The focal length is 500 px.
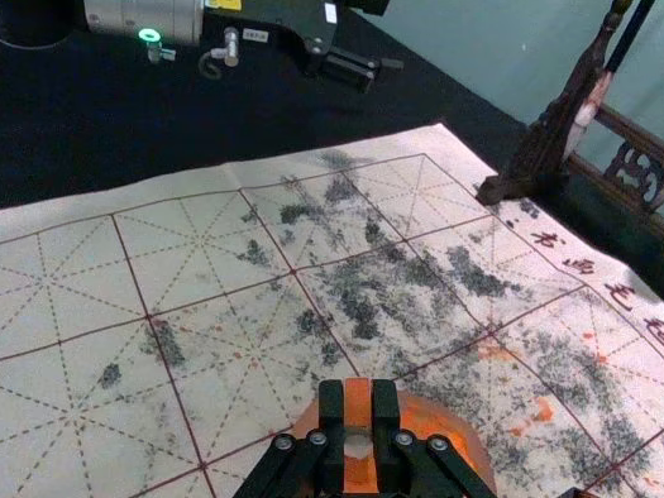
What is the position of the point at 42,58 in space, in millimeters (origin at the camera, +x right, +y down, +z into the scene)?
(-306, -201, 517)

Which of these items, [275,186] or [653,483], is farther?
[275,186]

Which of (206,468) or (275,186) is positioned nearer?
(206,468)

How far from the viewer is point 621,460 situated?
11.01 inches

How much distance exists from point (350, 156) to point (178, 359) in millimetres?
263

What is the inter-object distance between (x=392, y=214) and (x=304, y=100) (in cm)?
20.1

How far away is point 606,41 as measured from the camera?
36.6 centimetres

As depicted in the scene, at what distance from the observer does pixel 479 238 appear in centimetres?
41.0

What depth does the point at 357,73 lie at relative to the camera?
357mm

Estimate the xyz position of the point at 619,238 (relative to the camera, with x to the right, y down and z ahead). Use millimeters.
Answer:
(250, -9, 430)

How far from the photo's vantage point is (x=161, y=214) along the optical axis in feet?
1.228

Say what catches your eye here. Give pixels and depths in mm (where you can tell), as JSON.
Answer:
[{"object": "small block", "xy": [359, 406], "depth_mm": 153}, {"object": "dish", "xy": [452, 424]}]

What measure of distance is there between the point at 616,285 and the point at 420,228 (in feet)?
0.510

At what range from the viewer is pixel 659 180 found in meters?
0.353

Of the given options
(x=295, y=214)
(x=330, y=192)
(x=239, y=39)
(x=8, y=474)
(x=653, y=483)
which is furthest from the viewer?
(x=330, y=192)

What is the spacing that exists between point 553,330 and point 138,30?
1.153 ft

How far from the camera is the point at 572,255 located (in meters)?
0.408

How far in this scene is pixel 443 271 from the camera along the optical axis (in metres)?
0.375
